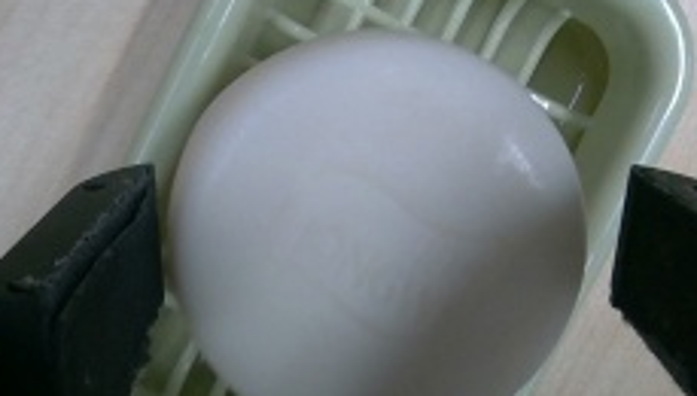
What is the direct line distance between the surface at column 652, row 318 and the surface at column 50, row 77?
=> 12.2 cm
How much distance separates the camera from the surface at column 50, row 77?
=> 13.8 cm
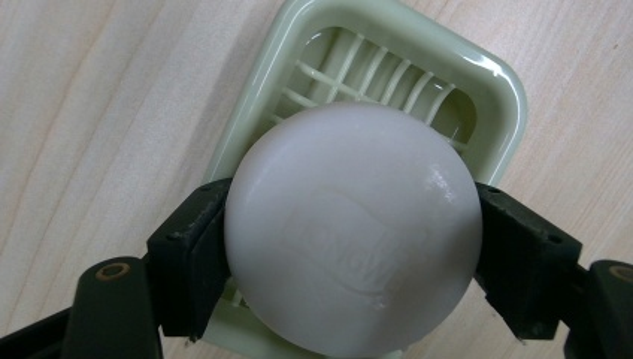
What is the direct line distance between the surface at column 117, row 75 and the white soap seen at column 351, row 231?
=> 10.7 cm
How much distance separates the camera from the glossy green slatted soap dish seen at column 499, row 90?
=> 10.2 cm
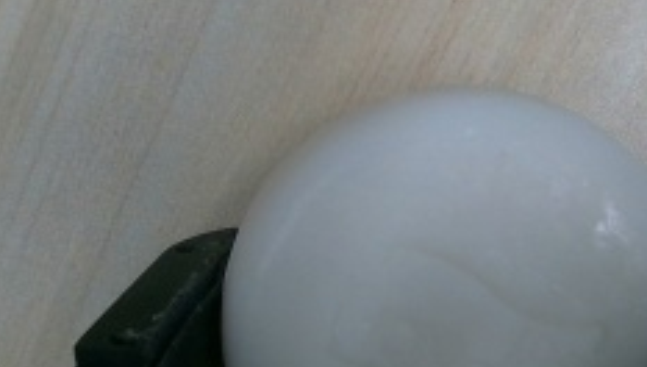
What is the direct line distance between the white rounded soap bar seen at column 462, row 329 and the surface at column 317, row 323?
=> 1.7 cm
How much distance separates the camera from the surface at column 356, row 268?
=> 7.0 cm
